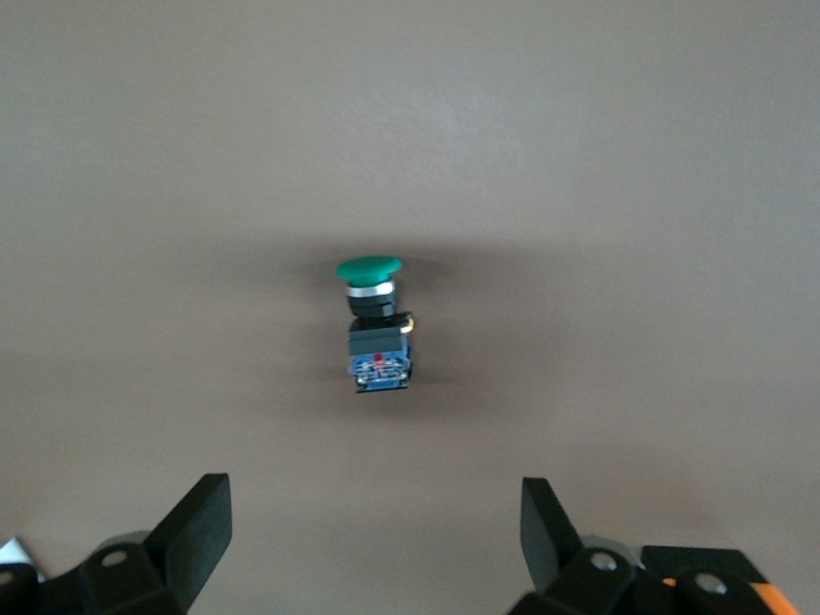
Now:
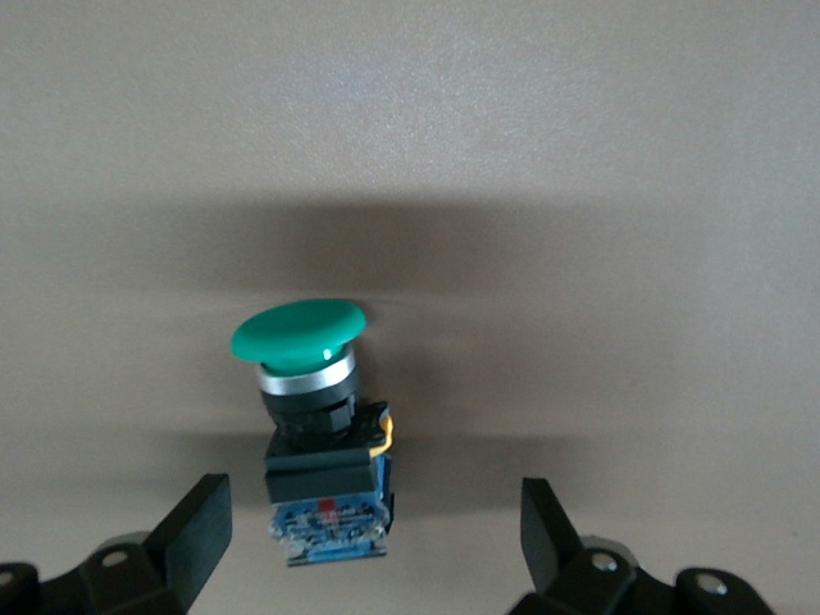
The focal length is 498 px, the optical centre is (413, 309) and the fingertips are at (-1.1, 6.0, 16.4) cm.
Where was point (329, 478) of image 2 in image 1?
[379, 341]
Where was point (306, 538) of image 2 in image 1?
[367, 376]
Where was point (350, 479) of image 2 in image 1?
[390, 342]
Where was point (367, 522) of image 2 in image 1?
[398, 368]
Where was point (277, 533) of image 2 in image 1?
[352, 373]
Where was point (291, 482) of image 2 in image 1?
[360, 343]
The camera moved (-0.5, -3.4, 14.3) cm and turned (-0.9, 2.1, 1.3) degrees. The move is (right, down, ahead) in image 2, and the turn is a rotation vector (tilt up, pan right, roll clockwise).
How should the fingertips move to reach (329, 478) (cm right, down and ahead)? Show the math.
In image 1: (379, 341)
Lens distortion: small
Without the rotation = (379, 341) rotated by (0.9, -2.1, -1.3) degrees = (361, 334)
Parallax in y = 334 - 478 = -144 px
Pixels from centre = 334 - 309 = 25 px
Depth = (focal length × move down - pixels from centre × move ahead) / parallax = (498 × (-3.4) - 25 × 14.3) / (-144) = (-1693.2 - 357.5) / (-144) = -2050.7 / (-144) = 14.2 cm
Right of the camera = (x - centre x) × depth / focal length = (329 - 413) × 14.2 / 498 = -2.4 cm
Down from the camera = (y - centre y) × depth / focal length = (478 - 309) × 14.2 / 498 = 4.8 cm
Offset = (right, down, depth) - fingertips = (-2.4, 4.8, 14.2) - (-1.1, 6.0, 16.4) = (-1.3, -1.2, -2.2) cm
If I closed now, would that point be between the fingertips? maybe
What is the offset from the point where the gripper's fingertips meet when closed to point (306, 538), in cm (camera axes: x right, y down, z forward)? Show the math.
In image 1: (367, 376)
Lens distortion: small
Without the rotation = (367, 376) rotated by (0.9, -2.1, -1.3) degrees = (350, 370)
Parallax in y = 370 - 538 = -168 px
Pixels from centre = 370 - 309 = 61 px
Depth = (focal length × move down - pixels from centre × move ahead) / parallax = (498 × (-3.4) - 61 × 14.3) / (-168) = (-1693.2 - 872.3) / (-168) = -2565.5 / (-168) = 15.3 cm
Right of the camera = (x - centre x) × depth / focal length = (306 - 413) × 15.3 / 498 = -3.3 cm
Down from the camera = (y - centre y) × depth / focal length = (538 - 309) × 15.3 / 498 = 7.0 cm
Offset = (right, down, depth) - fingertips = (-3.3, 7.0, 15.3) - (-1.1, 6.0, 16.4) = (-2.2, 1.0, -1.1) cm
If I closed now, would that point be between the fingertips? maybe
